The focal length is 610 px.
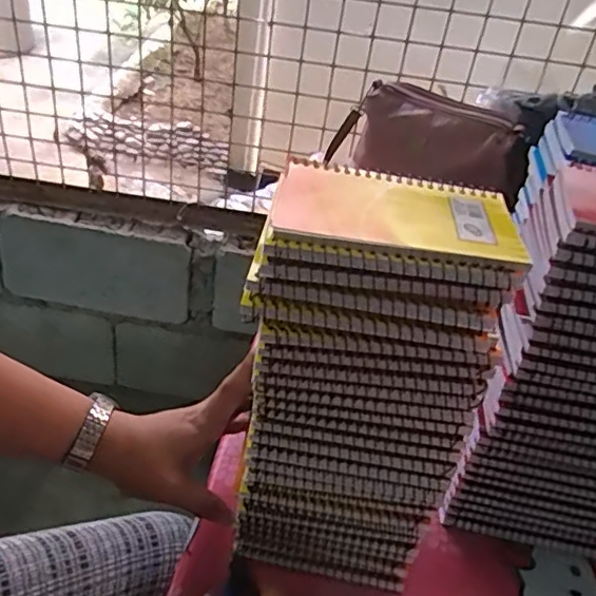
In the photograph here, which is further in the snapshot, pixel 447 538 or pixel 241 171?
pixel 241 171

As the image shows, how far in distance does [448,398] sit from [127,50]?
892 mm

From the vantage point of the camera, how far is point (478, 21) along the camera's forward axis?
3.097 feet

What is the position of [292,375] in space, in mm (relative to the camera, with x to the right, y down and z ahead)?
(-3, 43, 347)

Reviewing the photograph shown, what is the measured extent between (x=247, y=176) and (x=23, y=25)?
462mm

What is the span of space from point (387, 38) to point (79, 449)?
808 mm

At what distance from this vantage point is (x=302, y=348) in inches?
13.13

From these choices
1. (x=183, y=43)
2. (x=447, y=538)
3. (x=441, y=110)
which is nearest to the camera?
(x=447, y=538)

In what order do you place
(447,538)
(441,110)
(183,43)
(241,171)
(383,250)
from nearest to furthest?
(383,250) < (447,538) < (441,110) < (183,43) < (241,171)

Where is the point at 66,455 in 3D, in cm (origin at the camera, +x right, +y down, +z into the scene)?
(-16.8, 11.4, 43.8)

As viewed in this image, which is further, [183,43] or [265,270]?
[183,43]

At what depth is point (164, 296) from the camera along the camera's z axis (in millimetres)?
1247

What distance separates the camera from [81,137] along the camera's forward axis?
110.4 centimetres

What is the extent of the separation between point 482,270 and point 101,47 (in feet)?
3.002

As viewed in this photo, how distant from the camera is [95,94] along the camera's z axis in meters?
1.050

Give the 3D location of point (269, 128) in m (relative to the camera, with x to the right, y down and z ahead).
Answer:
(-0.052, -0.306, 1.081)

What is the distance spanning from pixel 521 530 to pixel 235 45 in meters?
0.827

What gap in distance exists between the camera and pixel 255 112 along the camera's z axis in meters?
1.065

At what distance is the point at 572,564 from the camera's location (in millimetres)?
512

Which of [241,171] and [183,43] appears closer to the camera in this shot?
[183,43]

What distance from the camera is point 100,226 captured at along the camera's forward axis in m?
1.177

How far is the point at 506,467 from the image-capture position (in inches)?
18.82

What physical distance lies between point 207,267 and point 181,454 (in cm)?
78.0
